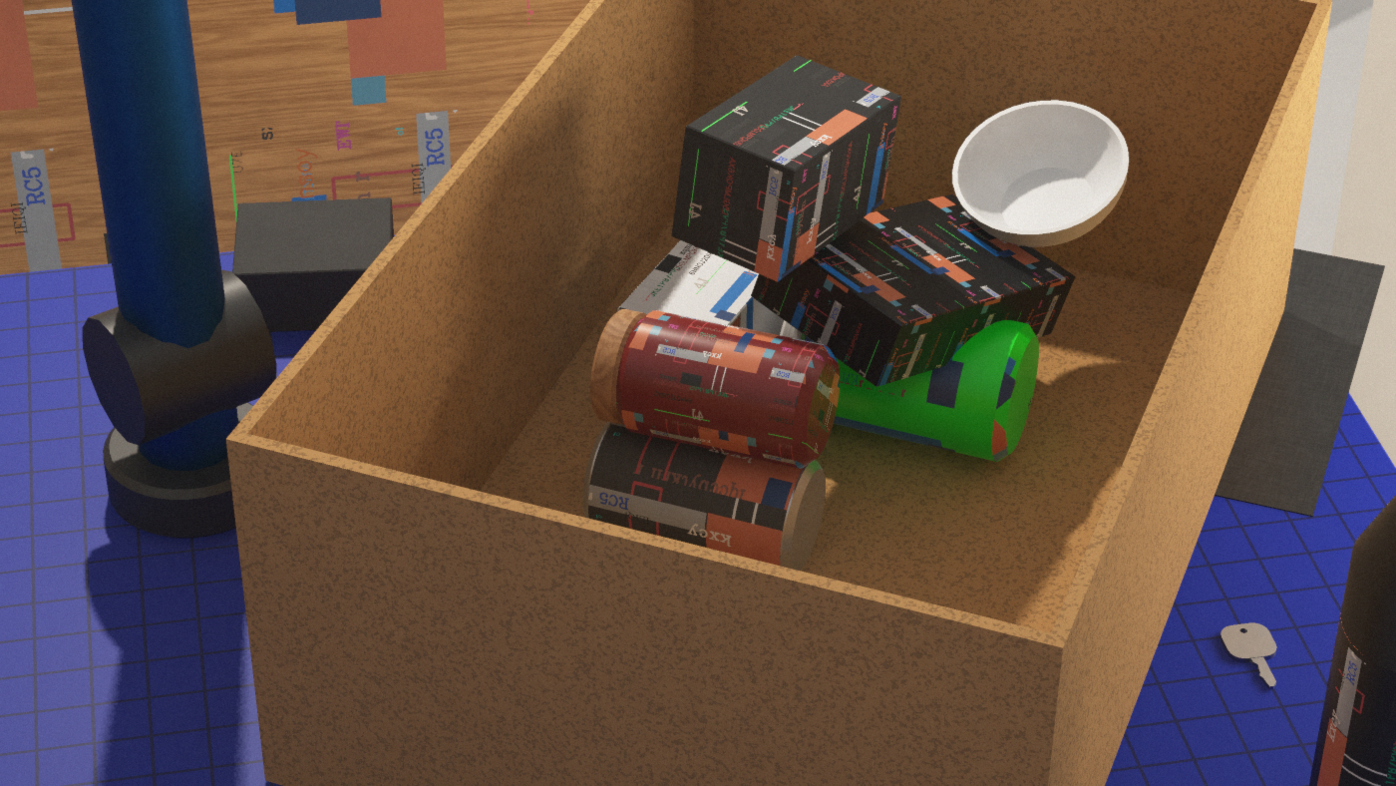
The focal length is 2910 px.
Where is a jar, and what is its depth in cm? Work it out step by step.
Pixel: (716, 386)
Edge pixels: (593, 361), (834, 411)
Apparent size = √((834 − 593)² + (411 − 361)²) = 246 px
True size ≈ 13.3 cm
Depth = focal length × true size / apparent size = 2910 × 13.3 / 246 = 157.3 cm
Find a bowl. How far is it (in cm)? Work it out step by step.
Pixel: (1041, 173)
Edge pixels: (952, 174), (1127, 174)
Apparent size = 1127 − 952 = 175 px
True size ≈ 10.3 cm
Depth = focal length × true size / apparent size = 2910 × 10.3 / 175 = 171.3 cm
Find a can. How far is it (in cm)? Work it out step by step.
Pixel: (705, 497)
Edge pixels: (589, 462), (821, 518)
Apparent size = √((821 − 589)² + (518 − 462)²) = 239 px
True size ≈ 13.2 cm
Depth = focal length × true size / apparent size = 2910 × 13.2 / 239 = 160.7 cm
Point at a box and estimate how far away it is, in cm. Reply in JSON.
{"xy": [307, 254], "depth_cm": 178.5}
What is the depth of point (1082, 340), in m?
1.788
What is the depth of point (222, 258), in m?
1.860
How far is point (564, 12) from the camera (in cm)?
218.7
